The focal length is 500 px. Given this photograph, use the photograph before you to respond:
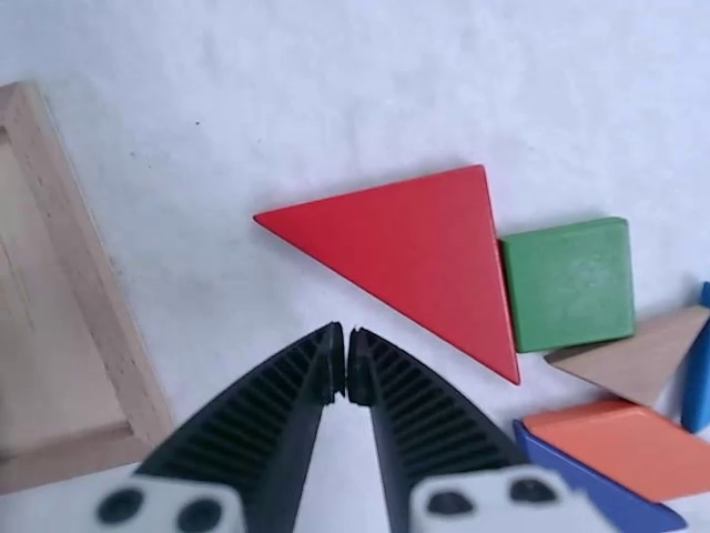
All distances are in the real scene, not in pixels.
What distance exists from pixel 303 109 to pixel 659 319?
0.433ft

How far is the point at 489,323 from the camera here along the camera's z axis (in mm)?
160

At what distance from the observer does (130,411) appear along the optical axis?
6.99 inches

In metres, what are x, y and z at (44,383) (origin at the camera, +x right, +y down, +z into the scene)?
(-0.107, 0.044, 0.178)

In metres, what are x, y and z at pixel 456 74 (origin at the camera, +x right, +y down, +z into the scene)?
(0.033, -0.056, 0.153)

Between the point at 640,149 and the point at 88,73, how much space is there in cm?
17.3

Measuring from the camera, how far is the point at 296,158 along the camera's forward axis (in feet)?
0.53

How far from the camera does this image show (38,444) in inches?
7.18

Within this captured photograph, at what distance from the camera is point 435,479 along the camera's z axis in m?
0.08

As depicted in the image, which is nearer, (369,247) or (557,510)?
(557,510)

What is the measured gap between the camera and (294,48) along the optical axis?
0.15 meters

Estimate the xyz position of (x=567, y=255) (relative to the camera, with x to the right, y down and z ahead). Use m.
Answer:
(0.067, -0.001, 0.154)

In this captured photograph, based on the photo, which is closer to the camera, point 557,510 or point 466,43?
point 557,510

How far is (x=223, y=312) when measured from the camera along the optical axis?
0.17 meters

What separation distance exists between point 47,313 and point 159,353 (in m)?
0.04

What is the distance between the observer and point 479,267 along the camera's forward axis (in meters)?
0.16

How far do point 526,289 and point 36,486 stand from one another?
188 mm

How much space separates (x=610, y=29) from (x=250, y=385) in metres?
0.14

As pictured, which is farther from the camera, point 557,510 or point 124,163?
point 124,163

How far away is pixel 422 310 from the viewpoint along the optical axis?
0.16 metres

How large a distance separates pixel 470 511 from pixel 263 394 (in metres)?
0.05
